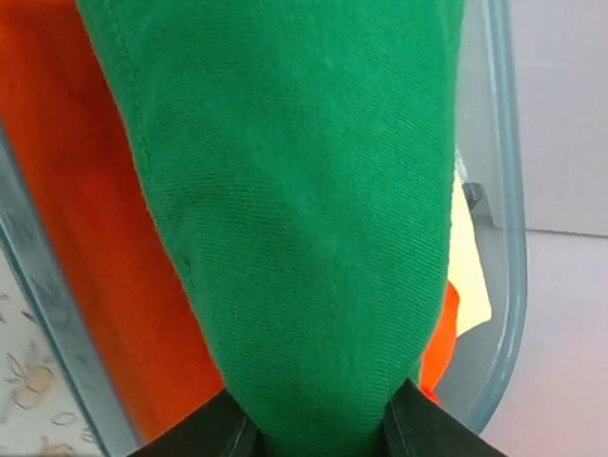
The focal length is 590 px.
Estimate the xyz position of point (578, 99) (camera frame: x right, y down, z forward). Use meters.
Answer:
(0.156, -0.073, 0.334)

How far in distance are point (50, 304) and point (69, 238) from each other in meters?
0.020

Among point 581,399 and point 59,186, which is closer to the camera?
point 59,186

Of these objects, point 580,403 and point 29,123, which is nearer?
point 29,123

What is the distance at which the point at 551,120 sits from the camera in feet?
1.156

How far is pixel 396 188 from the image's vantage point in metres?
0.101

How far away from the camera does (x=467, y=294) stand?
0.317m

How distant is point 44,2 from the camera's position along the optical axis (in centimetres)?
16.4

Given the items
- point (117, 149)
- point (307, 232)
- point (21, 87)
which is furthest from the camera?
point (117, 149)

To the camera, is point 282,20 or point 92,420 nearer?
point 282,20

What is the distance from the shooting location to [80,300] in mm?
169

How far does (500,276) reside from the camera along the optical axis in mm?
342

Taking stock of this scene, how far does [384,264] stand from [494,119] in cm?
24.6

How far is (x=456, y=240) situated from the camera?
12.45 inches

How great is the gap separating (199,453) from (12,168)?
106 millimetres

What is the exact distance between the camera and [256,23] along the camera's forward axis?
98mm

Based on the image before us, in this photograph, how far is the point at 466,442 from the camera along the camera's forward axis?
3.10 inches

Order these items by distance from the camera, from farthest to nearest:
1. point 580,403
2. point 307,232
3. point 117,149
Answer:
point 580,403 > point 117,149 > point 307,232

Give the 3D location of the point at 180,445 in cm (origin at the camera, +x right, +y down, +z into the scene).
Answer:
(-1.6, 2.8, 7.5)

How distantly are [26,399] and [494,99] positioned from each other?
26.4cm

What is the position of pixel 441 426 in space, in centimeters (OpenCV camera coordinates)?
(2.1, 3.0, 8.6)

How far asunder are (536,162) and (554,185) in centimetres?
1.9

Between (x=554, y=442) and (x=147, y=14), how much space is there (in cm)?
28.7
